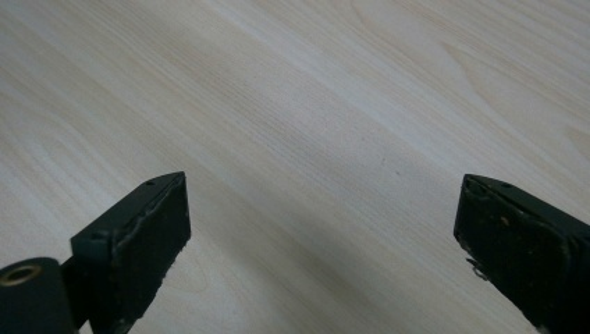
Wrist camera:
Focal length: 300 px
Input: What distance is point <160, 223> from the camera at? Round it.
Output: 8 cm.
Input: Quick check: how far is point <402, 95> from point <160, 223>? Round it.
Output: 15 cm.
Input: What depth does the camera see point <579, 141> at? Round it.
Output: 17 cm.
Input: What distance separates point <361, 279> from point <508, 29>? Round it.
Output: 18 cm.
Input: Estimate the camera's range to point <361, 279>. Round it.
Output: 15 cm.
